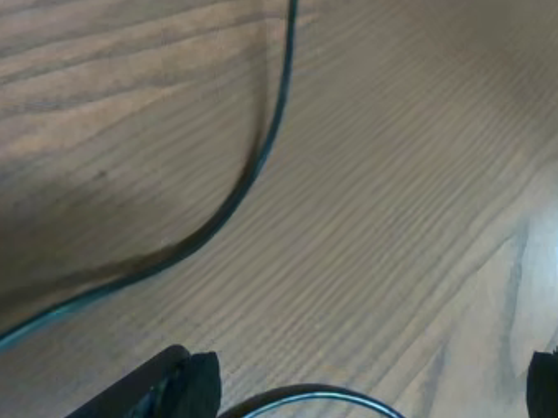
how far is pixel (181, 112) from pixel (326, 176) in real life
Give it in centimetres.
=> 7.6
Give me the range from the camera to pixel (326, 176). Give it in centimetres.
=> 27.5
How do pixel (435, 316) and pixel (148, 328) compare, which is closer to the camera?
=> pixel (148, 328)
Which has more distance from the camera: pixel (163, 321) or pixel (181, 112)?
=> pixel (181, 112)
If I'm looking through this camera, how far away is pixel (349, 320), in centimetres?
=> 25.2
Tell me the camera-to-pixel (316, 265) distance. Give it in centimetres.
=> 25.5
